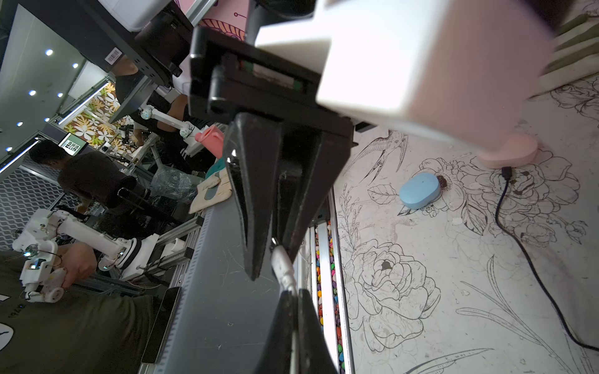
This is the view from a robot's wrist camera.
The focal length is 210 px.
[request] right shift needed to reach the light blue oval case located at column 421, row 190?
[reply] yes
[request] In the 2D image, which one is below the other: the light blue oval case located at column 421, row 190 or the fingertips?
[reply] the fingertips
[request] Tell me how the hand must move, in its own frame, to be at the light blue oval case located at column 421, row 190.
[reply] 19.2 centimeters right, then 6.5 centimeters down, then 22.3 centimeters forward
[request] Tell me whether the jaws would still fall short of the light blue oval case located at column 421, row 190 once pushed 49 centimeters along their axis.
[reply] no
